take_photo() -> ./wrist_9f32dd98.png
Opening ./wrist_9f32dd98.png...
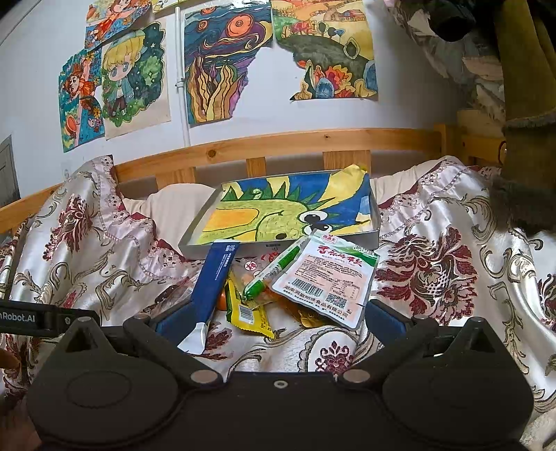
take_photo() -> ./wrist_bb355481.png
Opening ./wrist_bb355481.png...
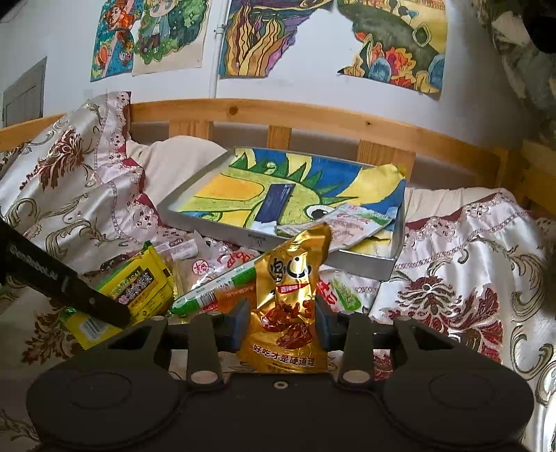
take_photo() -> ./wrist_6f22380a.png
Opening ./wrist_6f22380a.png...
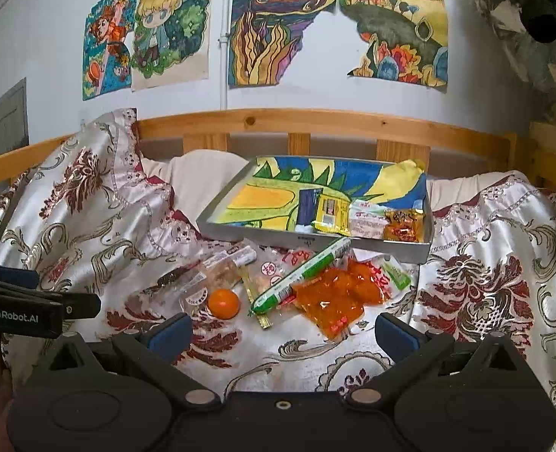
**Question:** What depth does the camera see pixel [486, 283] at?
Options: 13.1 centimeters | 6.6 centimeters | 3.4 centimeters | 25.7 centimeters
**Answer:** 25.7 centimeters

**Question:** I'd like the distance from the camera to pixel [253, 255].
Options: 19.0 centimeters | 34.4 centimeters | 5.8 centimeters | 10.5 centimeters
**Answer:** 34.4 centimeters

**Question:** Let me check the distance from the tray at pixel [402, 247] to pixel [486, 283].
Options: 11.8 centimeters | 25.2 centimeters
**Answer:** 11.8 centimeters

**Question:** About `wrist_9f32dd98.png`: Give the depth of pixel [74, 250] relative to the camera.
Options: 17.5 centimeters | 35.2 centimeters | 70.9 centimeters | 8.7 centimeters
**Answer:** 35.2 centimeters

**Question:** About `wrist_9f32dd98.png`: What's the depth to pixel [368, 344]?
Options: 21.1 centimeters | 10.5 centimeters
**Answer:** 21.1 centimeters

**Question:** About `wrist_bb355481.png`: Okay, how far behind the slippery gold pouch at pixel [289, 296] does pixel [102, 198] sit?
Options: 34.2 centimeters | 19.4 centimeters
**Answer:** 19.4 centimeters

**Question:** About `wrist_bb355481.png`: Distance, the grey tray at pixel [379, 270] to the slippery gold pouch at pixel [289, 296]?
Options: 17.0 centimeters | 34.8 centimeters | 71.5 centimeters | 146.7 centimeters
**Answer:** 17.0 centimeters

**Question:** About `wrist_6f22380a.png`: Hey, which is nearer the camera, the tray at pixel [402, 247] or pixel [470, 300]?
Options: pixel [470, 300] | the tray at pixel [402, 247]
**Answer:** pixel [470, 300]

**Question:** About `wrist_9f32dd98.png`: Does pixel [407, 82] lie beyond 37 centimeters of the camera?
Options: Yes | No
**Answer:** Yes

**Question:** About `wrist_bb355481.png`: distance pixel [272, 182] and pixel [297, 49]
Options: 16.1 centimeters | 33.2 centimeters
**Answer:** 33.2 centimeters

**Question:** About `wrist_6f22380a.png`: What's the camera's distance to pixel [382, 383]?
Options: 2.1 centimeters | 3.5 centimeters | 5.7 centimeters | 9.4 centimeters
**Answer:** 5.7 centimeters

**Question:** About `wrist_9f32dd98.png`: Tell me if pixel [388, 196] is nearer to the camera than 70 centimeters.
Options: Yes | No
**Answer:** Yes

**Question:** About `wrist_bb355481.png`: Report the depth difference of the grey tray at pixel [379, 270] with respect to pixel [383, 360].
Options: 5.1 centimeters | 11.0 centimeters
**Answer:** 11.0 centimeters

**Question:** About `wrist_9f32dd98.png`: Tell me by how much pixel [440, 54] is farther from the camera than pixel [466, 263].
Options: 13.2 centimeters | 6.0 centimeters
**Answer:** 13.2 centimeters

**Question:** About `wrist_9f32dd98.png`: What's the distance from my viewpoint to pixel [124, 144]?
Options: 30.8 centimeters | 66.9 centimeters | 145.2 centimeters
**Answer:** 66.9 centimeters

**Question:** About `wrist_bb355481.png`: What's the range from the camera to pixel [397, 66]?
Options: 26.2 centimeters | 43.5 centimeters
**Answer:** 43.5 centimeters

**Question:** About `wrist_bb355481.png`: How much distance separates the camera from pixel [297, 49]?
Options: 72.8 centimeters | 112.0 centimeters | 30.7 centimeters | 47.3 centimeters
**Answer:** 47.3 centimeters

